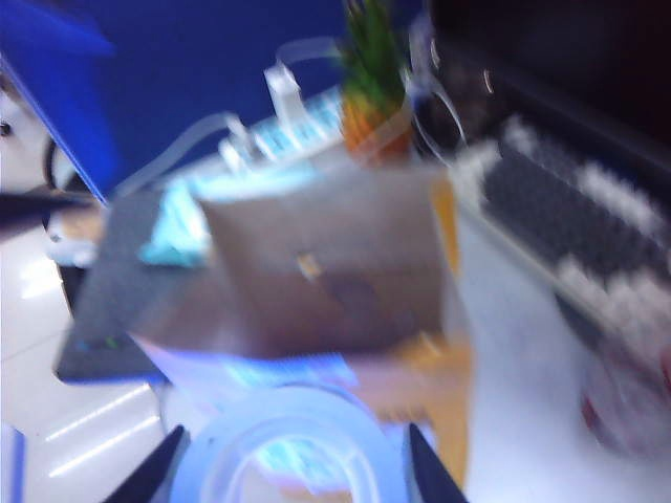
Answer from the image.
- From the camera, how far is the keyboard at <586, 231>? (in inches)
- 20.1 in.
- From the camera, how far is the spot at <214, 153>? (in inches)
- 28.7 in.
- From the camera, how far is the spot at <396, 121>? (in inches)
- 24.3 in.
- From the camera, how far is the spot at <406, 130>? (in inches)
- 25.0 in.
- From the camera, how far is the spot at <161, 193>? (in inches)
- 26.3 in.
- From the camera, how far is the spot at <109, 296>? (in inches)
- 22.0 in.
